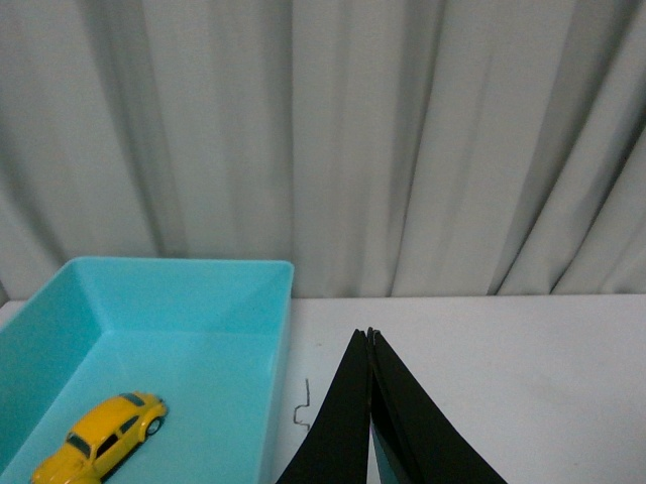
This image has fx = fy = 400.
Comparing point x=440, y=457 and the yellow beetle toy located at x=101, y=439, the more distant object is the yellow beetle toy located at x=101, y=439.
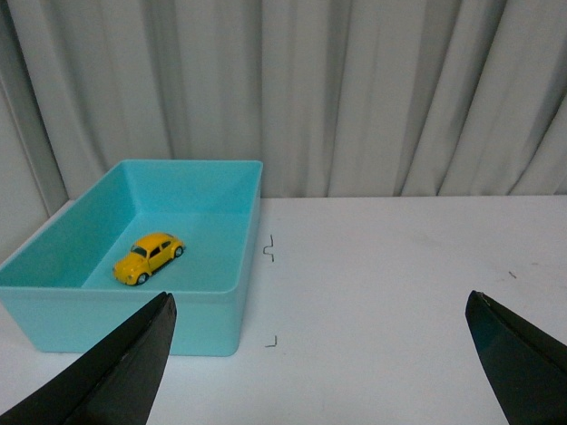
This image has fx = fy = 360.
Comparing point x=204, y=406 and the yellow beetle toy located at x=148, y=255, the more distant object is the yellow beetle toy located at x=148, y=255.
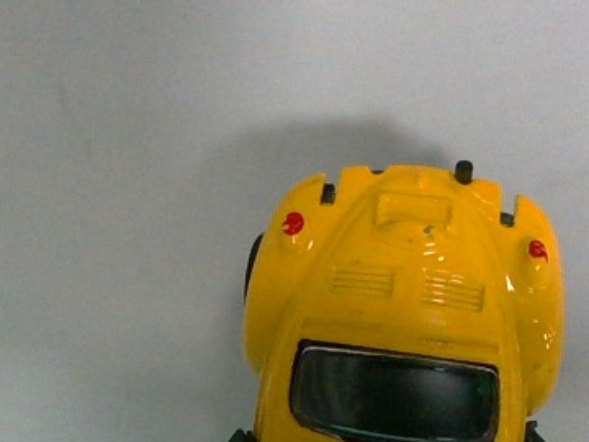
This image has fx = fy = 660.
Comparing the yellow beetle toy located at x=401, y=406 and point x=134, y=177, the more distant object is point x=134, y=177.
